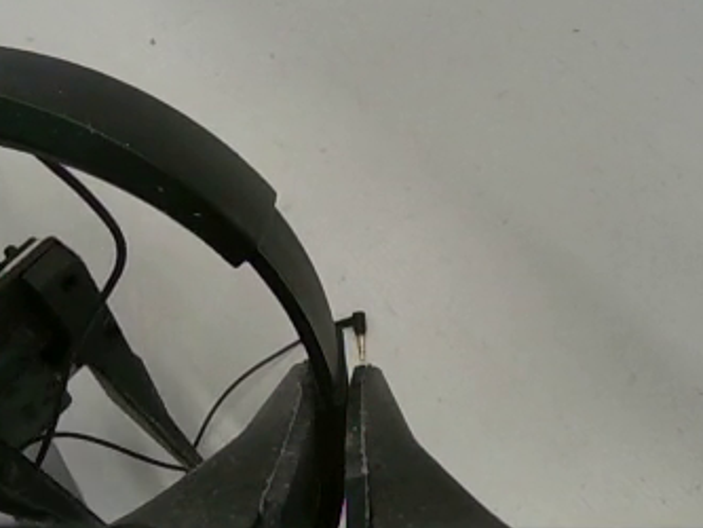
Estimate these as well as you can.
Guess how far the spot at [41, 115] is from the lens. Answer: 108 millimetres
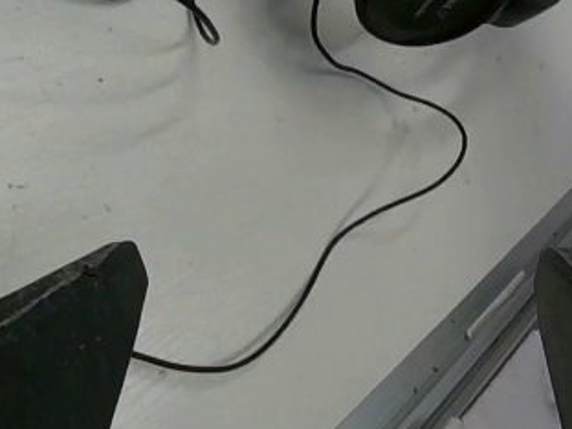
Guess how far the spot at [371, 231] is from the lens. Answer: 363 millimetres
